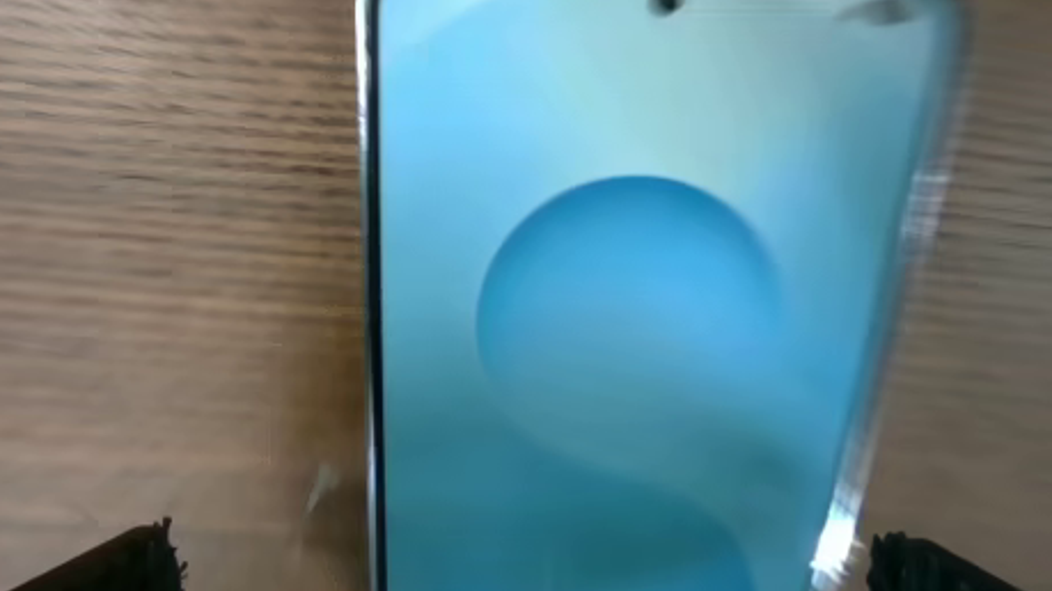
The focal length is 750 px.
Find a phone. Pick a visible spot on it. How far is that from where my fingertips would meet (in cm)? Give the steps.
Where the fingertips would meet: pixel (532, 574), depth ≈ 9.5 cm
Phone: pixel (654, 122), depth ≈ 9.0 cm
Ahead = object depth - fingertip depth = 9.0 - 9.5 = -0.5 cm
Right of the fingertips ≈ 1.5 cm
Down from the fingertips ≈ -5.7 cm
Total distance = sqrt(ahead^2 + right^2 + down^2) = sqrt((-0.5)^2 + 1.5^2 + (-5.7)^2) = 5.9 cm
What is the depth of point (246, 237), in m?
0.103
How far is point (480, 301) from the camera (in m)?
0.098
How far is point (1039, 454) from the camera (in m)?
0.118
